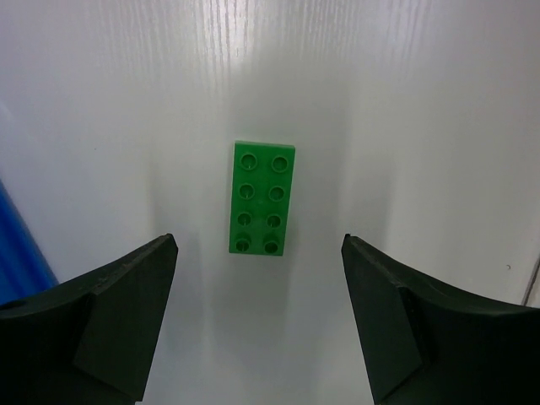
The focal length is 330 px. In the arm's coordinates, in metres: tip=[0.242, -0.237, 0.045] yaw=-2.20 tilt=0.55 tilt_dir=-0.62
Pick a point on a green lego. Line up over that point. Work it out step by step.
Green lego: at (262, 198)
Spot straight below the gripper: (260, 217)
Offset right in the picture ≈ 0.002 m
Offset up in the picture ≈ 0.011 m
Picture right, in the arm's axes = (cos(yaw), sin(yaw)) = (cos(-2.20), sin(-2.20)) = (-0.589, -0.808)
Picture up, in the arm's axes = (-sin(yaw), cos(yaw)) = (0.808, -0.589)
Move = offset right · picture right + offset up · picture up = 0.002 · (-0.589, -0.808) + 0.011 · (0.808, -0.589) = (0.008, -0.008) m
New position = tip + move = (0.242, -0.237) + (0.008, -0.008) = (0.250, -0.245) m
Distance to move = √(0.008² + (-0.008)²) = 0.011 m
Lined up already (within 0.02 m)? 0.011 < 0.02, so yes
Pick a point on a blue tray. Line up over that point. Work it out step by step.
Blue tray: at (15, 253)
Spot straight below the gripper: (260, 217)
Offset right in the picture ≈ -0.138 m
Offset up in the picture ≈ -0.019 m
Picture right, in the arm's axes = (cos(yaw), sin(yaw)) = (cos(-2.20), sin(-2.20)) = (-0.589, -0.808)
Picture up, in the arm's axes = (-sin(yaw), cos(yaw)) = (0.808, -0.589)
Move = offset right · picture right + offset up · picture up = -0.138 · (-0.589, -0.808) + (-0.019) · (0.808, -0.589) = (0.066, 0.123) m
New position = tip + move = (0.242, -0.237) + (0.066, 0.123) = (0.308, -0.114) m
Distance to move = √(0.066² + 0.123²) = 0.140 m
Lined up already (within 0.02 m)? 0.140 ≥ 0.02, so no
